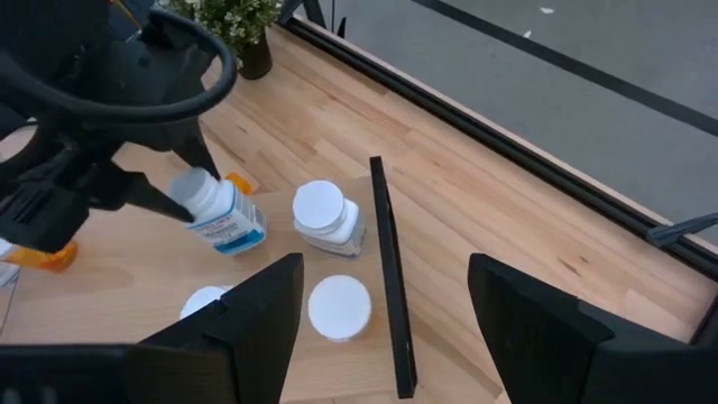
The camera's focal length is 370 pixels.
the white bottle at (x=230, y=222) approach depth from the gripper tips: 0.186 m
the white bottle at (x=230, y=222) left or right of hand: left
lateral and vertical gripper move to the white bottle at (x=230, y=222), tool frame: left: 0.117 m, then down: 0.067 m
